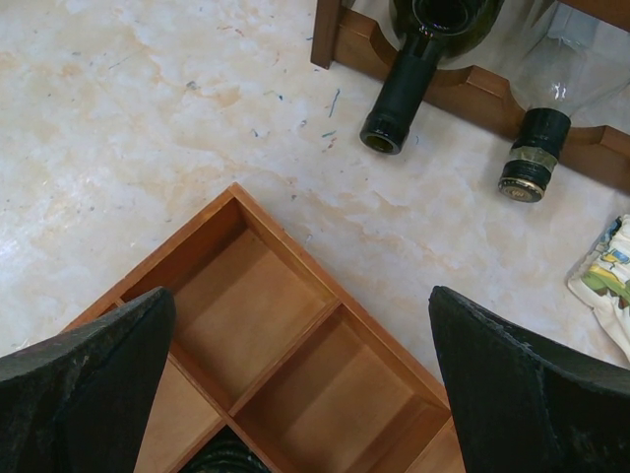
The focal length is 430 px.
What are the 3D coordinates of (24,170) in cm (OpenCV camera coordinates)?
(-19.3, -4.3, 27.9)

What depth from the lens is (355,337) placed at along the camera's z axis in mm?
267

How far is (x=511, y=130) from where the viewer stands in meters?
0.305

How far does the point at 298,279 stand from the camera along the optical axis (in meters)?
0.273

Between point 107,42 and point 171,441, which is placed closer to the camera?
point 171,441

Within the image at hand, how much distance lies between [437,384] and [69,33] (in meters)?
0.341

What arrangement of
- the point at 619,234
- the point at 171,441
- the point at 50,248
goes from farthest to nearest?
1. the point at 619,234
2. the point at 50,248
3. the point at 171,441

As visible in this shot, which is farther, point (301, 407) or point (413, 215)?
point (413, 215)

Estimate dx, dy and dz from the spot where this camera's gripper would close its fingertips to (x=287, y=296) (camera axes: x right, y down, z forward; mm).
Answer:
(-13, 16, 123)

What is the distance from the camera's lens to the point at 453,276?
0.289 meters

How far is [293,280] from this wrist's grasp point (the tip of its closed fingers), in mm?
126

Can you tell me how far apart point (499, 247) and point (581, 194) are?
0.079m

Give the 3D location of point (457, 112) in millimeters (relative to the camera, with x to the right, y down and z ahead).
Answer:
(104, -90, 311)

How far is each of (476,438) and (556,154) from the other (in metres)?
0.223

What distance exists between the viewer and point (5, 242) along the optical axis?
267 mm

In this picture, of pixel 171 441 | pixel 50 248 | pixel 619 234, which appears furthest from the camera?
pixel 619 234

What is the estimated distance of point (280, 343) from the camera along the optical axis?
26.4 centimetres

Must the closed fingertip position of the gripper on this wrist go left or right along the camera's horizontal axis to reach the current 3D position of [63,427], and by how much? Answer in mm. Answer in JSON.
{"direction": "left", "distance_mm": 44}

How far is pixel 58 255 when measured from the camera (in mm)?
268

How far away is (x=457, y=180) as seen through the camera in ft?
1.003

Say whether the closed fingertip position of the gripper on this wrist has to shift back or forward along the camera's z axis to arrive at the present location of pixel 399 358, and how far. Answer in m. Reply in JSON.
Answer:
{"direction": "forward", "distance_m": 0.077}

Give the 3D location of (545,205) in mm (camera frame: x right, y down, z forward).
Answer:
(167, -22, 308)

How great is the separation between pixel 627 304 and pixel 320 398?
0.675 feet

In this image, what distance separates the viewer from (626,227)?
0.953 ft

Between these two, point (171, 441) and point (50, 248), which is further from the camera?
point (50, 248)
